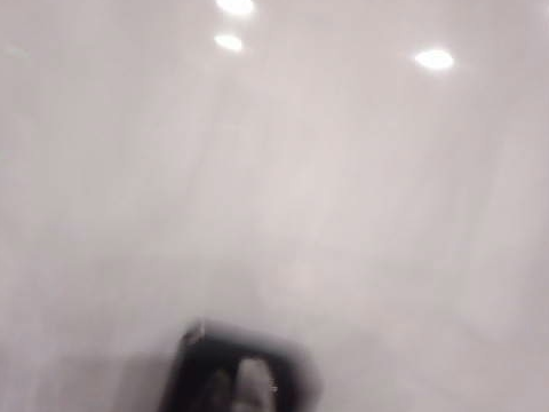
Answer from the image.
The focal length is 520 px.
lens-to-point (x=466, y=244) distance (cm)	22
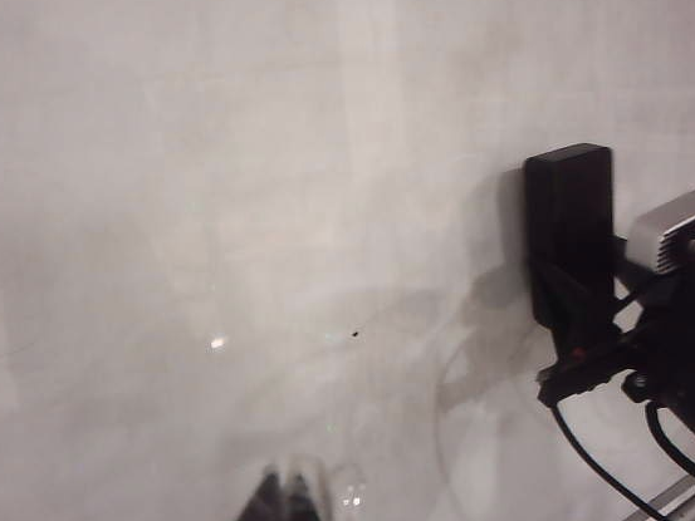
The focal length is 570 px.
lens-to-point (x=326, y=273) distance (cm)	34
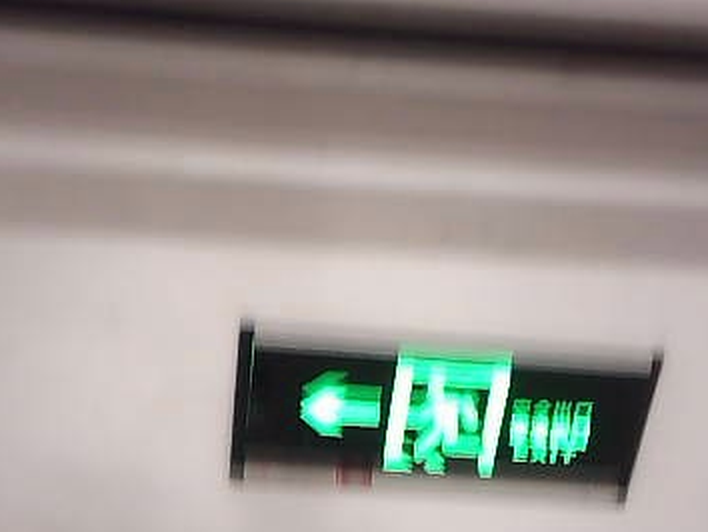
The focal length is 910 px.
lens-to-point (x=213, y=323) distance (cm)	77
